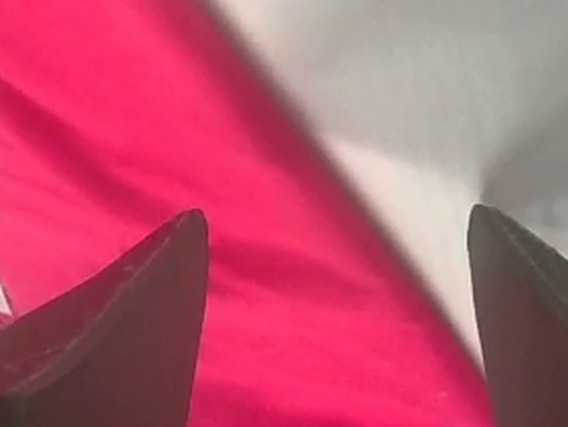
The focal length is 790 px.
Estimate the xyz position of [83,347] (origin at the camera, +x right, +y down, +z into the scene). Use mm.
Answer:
(-24, 16, 96)

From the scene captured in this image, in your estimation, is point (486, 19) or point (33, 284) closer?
point (486, 19)

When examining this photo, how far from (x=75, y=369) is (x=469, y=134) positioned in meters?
0.087

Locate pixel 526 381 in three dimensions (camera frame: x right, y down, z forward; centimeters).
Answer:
(3.5, 2.4, 11.1)

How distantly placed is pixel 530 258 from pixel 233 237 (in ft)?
0.337

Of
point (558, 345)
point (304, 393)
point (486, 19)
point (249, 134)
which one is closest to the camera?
point (558, 345)

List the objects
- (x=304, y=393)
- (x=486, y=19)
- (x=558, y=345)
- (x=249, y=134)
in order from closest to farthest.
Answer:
(x=558, y=345), (x=486, y=19), (x=249, y=134), (x=304, y=393)

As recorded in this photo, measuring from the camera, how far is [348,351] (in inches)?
8.36

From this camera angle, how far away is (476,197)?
0.506 feet

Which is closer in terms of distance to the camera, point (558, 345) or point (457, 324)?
point (558, 345)

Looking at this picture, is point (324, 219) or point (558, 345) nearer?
point (558, 345)

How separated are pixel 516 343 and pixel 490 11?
5.4 centimetres

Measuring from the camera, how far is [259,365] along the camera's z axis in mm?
250

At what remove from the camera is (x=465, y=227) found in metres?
0.162

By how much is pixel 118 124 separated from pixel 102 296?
92 millimetres

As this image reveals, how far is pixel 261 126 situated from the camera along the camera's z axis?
170 mm

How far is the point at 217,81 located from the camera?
16.6 cm

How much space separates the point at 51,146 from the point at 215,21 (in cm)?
7.9

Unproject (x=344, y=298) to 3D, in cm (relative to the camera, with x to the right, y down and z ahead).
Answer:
(1.6, 2.2, 19.5)

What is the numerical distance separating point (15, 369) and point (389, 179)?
0.320 ft

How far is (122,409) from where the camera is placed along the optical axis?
0.106m

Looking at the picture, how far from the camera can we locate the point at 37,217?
0.906 feet

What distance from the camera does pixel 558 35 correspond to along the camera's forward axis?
12.0cm
